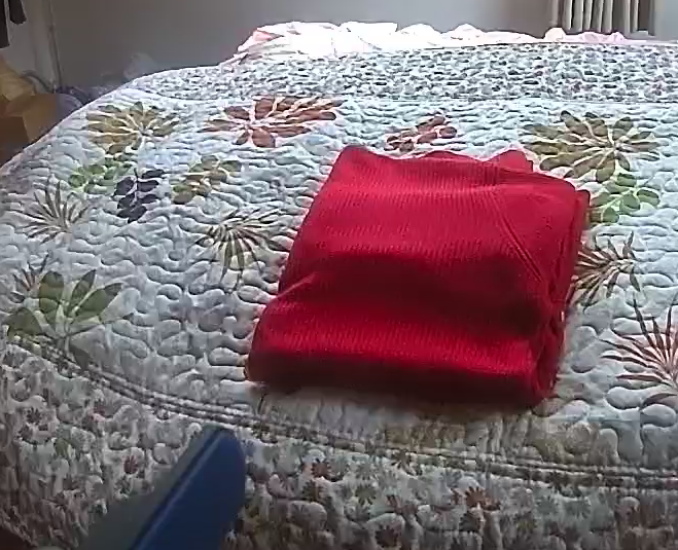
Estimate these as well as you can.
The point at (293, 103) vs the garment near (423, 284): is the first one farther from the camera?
yes
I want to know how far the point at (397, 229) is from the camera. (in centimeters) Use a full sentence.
The distance from the camera to the point at (397, 229) is 50.4 centimeters.
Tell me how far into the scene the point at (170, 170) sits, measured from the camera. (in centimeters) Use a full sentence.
Along the camera's viewing axis, the point at (170, 170) is 69.3 centimeters out.
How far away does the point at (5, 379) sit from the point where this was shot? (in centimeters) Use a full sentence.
The z-distance from the camera to the point at (5, 379) is 48.5 centimeters.
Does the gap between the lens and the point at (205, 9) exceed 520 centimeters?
no
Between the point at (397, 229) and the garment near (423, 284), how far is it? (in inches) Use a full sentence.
The garment near (423, 284) and the point at (397, 229) sit about 2.5 inches from each other.
